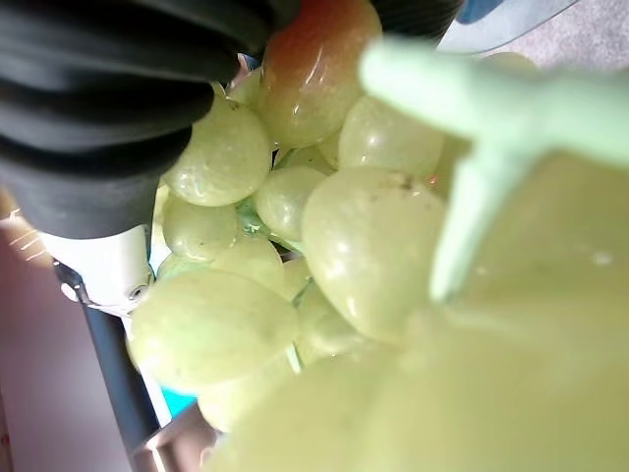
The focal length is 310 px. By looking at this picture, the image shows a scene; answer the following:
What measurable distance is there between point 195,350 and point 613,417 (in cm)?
7.1

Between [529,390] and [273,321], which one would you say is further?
[273,321]

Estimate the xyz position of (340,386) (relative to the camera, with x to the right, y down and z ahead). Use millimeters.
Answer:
(8, 28, 65)

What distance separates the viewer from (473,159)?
0.186ft

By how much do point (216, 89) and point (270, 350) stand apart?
57mm

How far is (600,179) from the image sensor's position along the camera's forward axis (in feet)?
0.178

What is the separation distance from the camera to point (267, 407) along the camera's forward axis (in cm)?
7.1

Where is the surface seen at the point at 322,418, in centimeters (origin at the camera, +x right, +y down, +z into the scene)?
(0.5, 3.4, 6.4)

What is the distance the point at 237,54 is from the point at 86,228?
0.143ft

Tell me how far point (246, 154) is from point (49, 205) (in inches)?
1.39

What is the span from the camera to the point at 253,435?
7.0 centimetres

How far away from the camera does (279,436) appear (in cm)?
6.6

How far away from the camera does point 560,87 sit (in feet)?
0.172

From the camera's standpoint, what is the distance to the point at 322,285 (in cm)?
6.3

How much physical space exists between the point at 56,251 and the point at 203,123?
1.60 inches

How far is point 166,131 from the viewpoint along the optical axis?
0.162 feet

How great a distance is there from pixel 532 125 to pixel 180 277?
75 mm

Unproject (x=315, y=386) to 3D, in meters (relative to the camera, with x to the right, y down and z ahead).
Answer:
(0.003, 0.029, 0.069)

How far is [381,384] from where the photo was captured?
0.060 m
